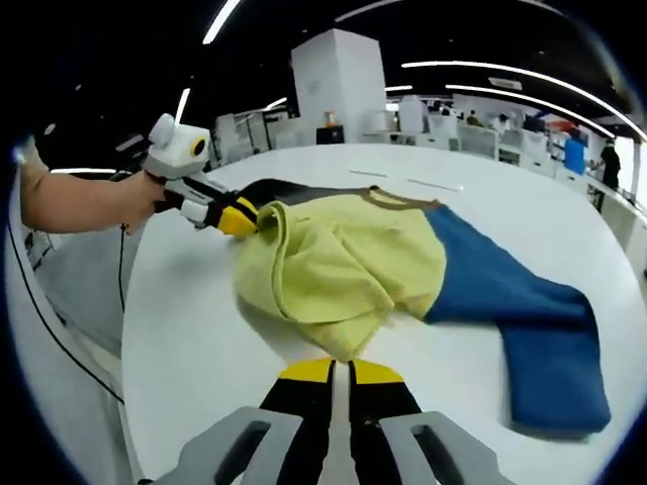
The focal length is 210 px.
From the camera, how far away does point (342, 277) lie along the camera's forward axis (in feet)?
0.497

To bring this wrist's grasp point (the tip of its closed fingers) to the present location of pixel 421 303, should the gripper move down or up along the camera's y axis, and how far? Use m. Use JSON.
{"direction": "up", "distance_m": 0.023}

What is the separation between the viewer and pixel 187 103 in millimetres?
3440

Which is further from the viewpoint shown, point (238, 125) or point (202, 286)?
point (238, 125)

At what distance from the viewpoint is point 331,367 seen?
9.4 centimetres

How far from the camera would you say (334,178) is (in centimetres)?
49.5

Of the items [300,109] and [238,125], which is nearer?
[300,109]

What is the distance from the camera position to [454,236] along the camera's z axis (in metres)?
0.216

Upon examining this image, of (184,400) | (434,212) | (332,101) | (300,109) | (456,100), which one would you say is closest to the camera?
(184,400)

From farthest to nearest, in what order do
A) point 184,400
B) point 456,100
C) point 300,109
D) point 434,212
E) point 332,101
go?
point 456,100 → point 300,109 → point 332,101 → point 434,212 → point 184,400

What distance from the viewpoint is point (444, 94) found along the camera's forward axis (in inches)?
163.46

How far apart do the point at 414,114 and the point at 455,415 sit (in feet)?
8.665

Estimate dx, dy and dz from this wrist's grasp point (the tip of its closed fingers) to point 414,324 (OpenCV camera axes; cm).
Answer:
(4.6, -0.8, 1.4)

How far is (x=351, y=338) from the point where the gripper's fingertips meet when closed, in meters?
0.007

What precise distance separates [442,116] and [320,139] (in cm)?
158.7

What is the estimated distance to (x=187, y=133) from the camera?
0.179 meters

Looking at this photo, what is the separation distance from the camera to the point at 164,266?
0.266 meters

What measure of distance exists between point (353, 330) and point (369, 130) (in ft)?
10.423

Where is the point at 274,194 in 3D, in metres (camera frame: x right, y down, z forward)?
(-0.120, -0.130, 0.405)

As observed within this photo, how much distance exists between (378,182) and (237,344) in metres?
0.400

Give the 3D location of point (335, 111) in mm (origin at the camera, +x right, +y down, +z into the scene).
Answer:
(8, -2052, 2471)

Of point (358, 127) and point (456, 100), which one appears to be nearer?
point (358, 127)

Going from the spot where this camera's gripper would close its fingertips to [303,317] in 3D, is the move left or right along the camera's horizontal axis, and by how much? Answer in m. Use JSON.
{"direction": "left", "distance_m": 0.032}

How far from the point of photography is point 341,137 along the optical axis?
2548 mm

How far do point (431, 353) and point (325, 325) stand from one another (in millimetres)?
75

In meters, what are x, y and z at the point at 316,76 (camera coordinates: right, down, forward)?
(-0.260, -2.700, 2.299)

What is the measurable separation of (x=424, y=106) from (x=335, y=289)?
267.3 cm
